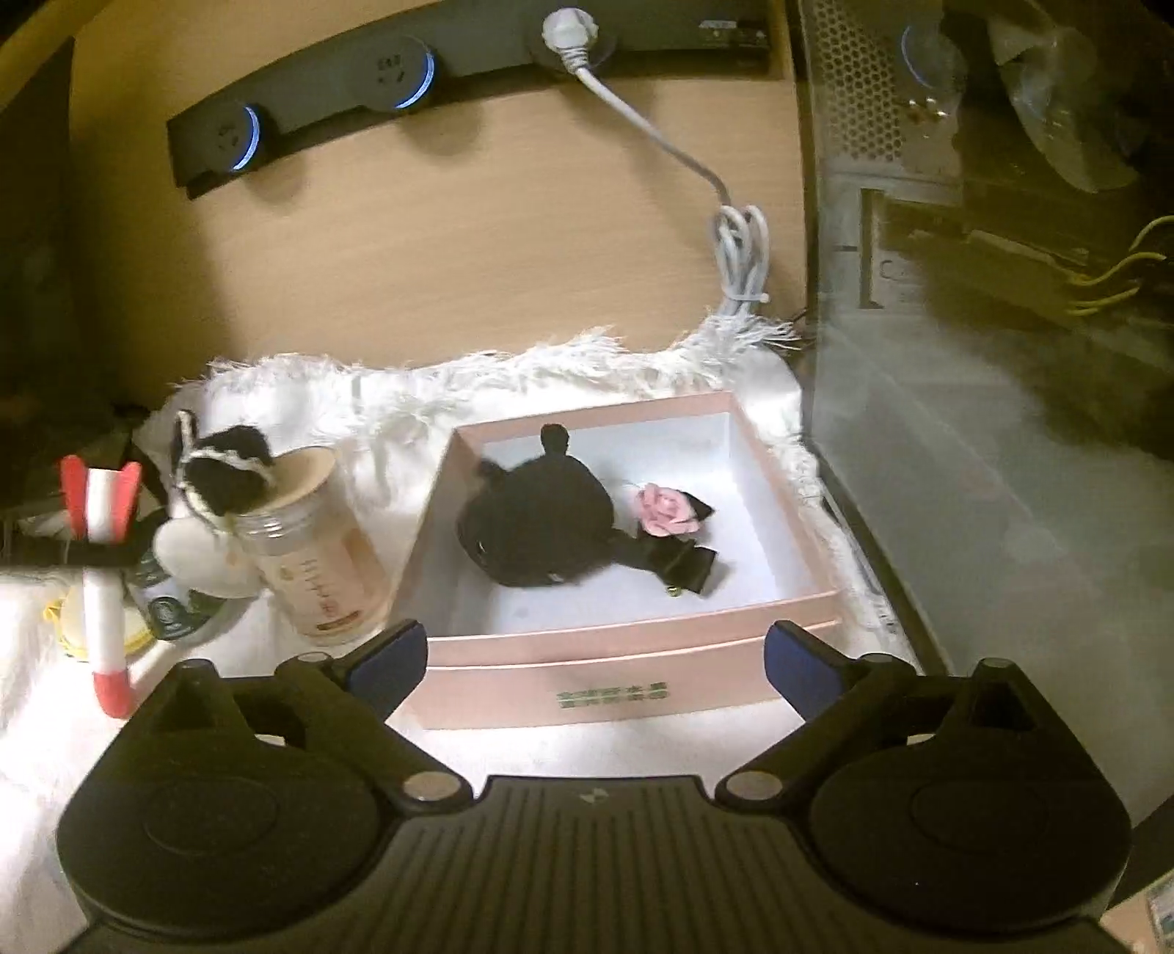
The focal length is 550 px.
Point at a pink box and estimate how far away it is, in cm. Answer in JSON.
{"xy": [511, 657], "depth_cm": 20.4}
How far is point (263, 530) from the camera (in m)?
0.24
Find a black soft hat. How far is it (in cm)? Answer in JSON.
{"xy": [540, 525], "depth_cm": 29.6}
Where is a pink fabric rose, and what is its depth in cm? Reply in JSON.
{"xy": [662, 511], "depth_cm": 31.4}
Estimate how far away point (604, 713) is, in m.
0.22
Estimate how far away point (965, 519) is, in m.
0.19
